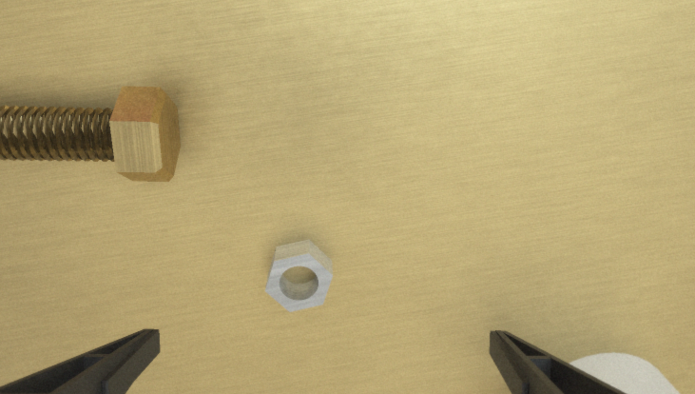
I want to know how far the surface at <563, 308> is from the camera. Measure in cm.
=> 25.4
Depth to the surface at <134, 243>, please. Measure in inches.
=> 8.9
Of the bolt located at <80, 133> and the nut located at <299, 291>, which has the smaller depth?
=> bolt
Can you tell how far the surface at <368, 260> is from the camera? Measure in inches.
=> 9.3
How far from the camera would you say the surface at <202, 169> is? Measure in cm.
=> 21.7
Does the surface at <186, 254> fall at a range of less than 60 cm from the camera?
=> yes
